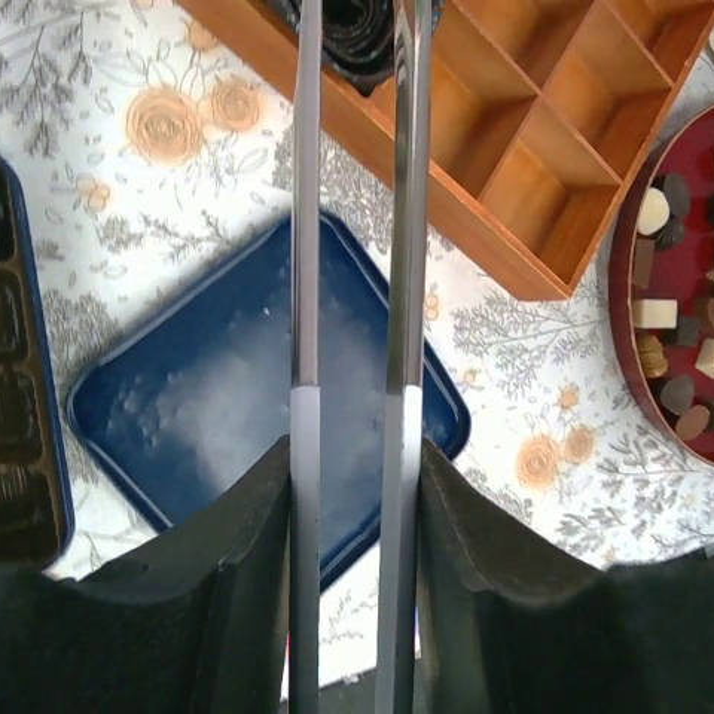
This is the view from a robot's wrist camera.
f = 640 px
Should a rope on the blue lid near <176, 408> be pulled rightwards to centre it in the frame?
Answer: yes
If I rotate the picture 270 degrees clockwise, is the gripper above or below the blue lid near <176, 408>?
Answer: above
